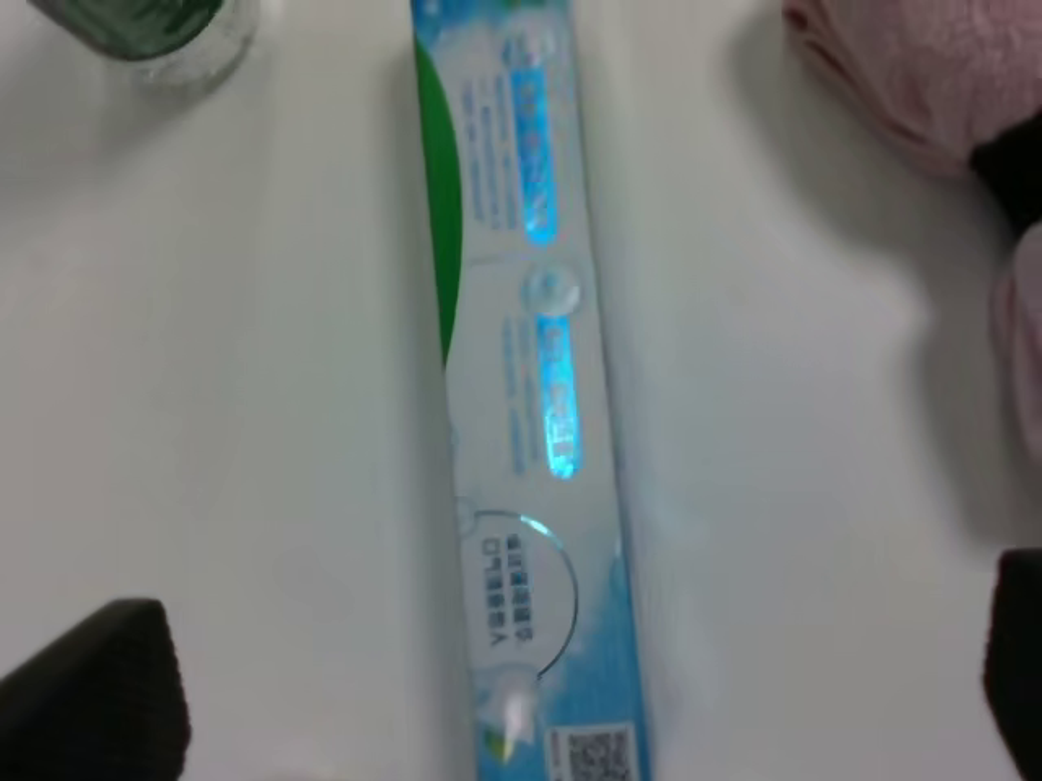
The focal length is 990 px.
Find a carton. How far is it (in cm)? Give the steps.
Location: (521, 376)
Endpoints: (446, 397), (607, 384)
Size in pixels = sqrt((607 - 446)**2 + (397 - 384)**2) = 162 px
Actual size ~ 4.4 cm
Distance from the camera = focal length * actual size / size in pixels = 990 * 4.4 / 162 = 26.9 cm
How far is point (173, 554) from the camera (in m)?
0.322
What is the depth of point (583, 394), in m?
0.266
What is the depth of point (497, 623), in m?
0.260
